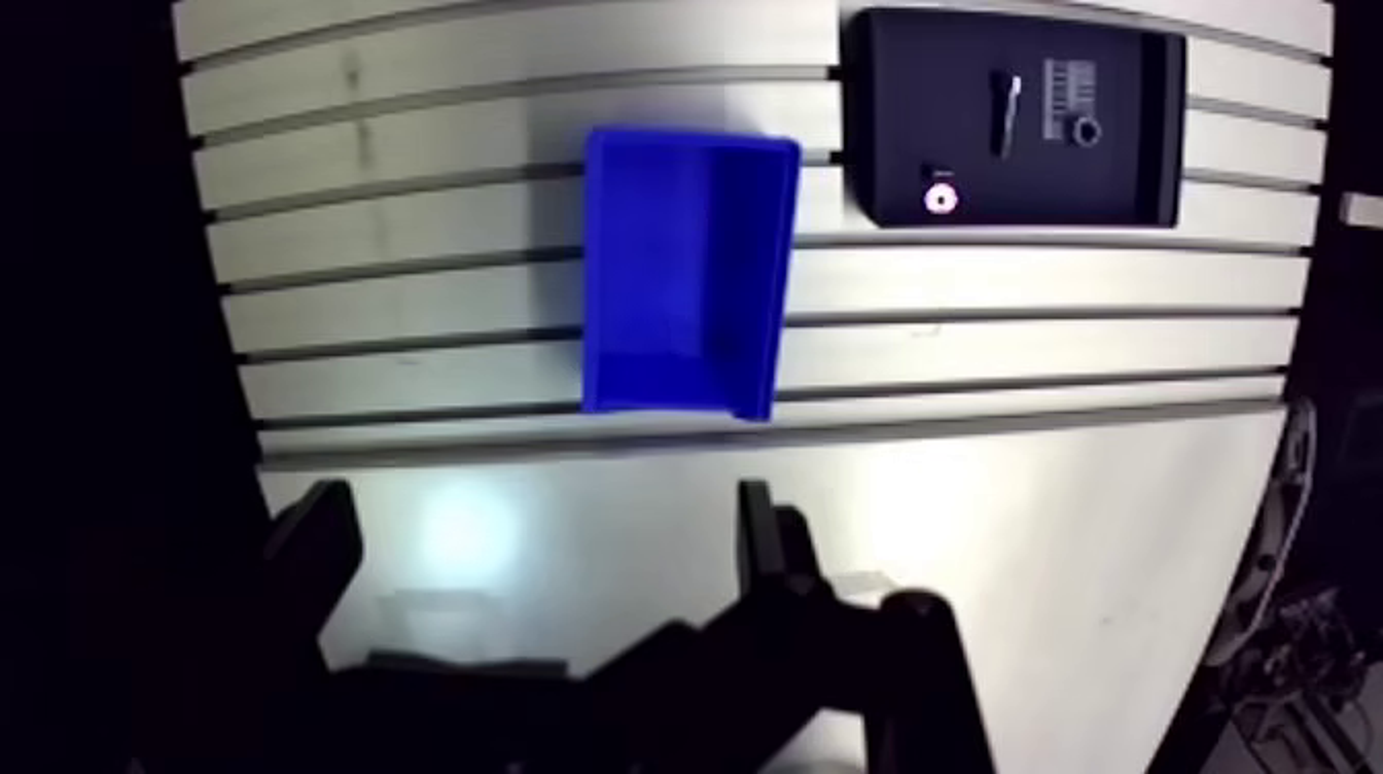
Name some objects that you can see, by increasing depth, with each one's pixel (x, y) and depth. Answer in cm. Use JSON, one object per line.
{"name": "black ring", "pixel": [1085, 132], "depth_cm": 41.7}
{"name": "black tray", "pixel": [953, 118], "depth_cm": 41.8}
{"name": "white round part", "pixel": [941, 198], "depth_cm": 43.8}
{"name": "blue plastic bin", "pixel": [688, 245], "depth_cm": 45.3}

